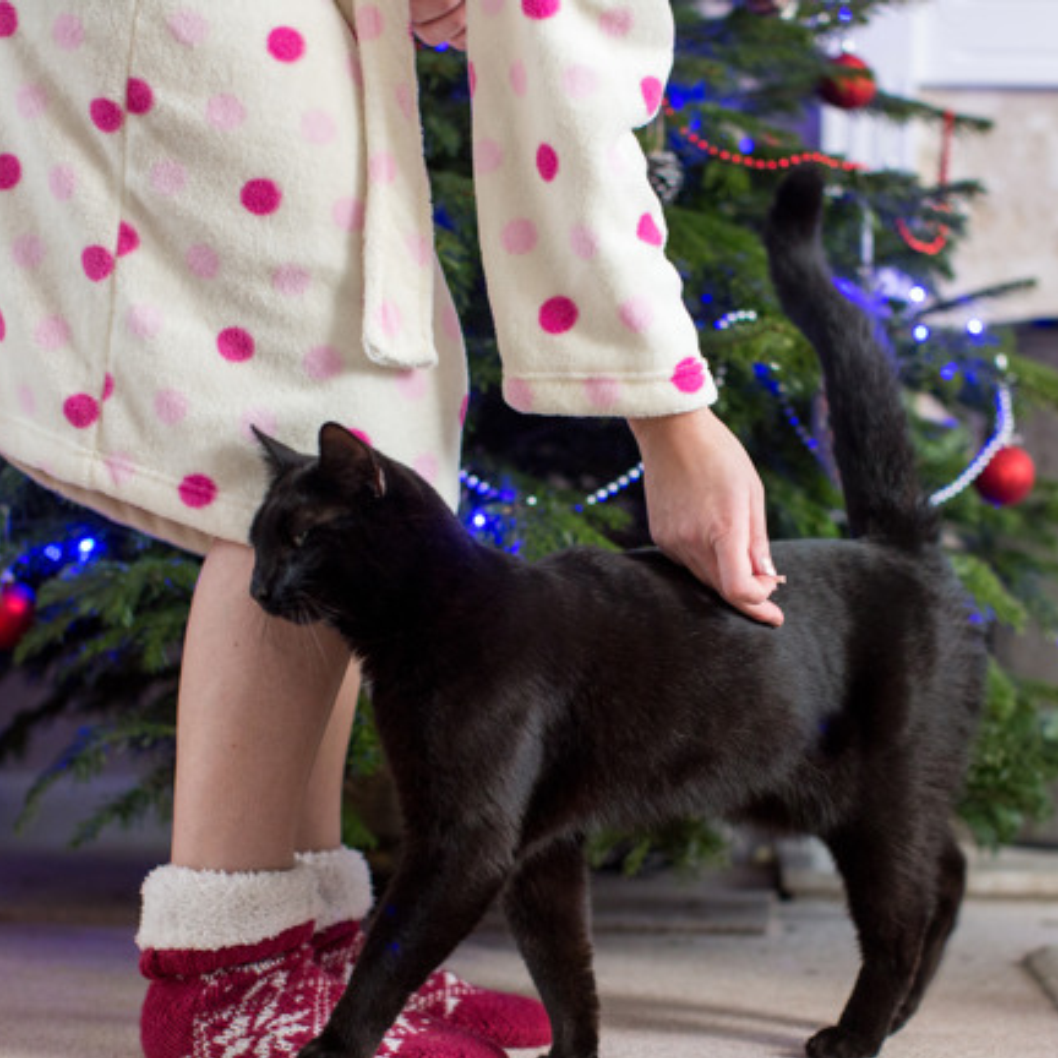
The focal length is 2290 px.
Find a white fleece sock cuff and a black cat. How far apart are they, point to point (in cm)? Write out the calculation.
White fleece sock cuff: pixel (221, 907), depth: about 148.1 cm
Black cat: pixel (642, 701), depth: about 143.9 cm
Offset across the image: about 30.1 cm
Depth offset = 148.1 - 143.9 = 4.2 cm
Total distance = sqrt(offset across the image^2 + depth offset^2) = sqrt(30.1^2 + 4.2^2) = 30.4 cm
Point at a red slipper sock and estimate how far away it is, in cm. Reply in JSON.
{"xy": [265, 988], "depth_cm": 149.8}
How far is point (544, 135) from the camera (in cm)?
139.9
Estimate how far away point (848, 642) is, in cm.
152.0
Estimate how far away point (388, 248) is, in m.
1.454
